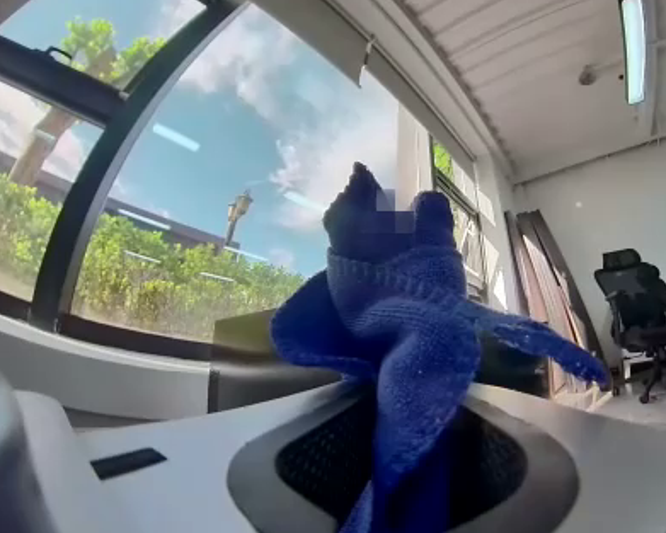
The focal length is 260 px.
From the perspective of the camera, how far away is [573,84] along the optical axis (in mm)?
1500

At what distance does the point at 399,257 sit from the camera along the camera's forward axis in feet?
0.309

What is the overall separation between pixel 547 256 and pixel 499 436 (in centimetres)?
258.2

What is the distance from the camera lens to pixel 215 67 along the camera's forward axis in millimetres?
968

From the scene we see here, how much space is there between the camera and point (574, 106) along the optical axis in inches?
67.13

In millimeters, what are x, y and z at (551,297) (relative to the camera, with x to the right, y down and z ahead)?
(1869, 300, 1723)

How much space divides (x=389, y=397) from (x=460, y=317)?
3.5cm

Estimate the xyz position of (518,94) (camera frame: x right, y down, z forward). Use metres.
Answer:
(1.808, -1.815, 1.869)

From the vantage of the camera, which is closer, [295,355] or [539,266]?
[295,355]

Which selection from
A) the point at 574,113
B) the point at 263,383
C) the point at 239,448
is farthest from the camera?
the point at 574,113

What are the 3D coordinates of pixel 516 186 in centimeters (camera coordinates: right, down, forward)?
(253.7, -114.7, 290.5)

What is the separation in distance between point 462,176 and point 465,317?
2.765 meters

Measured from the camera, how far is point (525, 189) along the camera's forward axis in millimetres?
2797

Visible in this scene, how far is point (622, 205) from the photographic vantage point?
1736 millimetres

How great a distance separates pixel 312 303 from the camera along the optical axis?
11.0 centimetres

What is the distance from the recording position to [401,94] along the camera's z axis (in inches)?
67.59

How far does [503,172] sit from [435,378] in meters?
3.539

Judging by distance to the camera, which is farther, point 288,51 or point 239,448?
point 288,51

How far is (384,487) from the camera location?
0.071m

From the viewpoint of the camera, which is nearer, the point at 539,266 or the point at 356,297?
the point at 356,297

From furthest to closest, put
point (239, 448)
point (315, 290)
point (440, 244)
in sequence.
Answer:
1. point (315, 290)
2. point (440, 244)
3. point (239, 448)

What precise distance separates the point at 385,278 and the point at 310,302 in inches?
1.35
